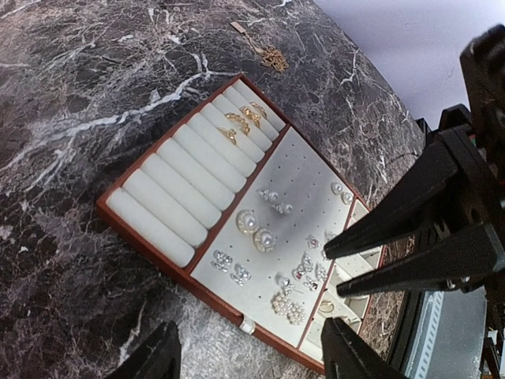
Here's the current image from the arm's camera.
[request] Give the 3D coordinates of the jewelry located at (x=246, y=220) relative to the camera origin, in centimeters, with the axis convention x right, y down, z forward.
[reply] [0.1, 1.8, 16.4]
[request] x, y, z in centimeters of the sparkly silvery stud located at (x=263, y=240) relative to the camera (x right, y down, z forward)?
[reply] [1.1, 3.1, 16.6]
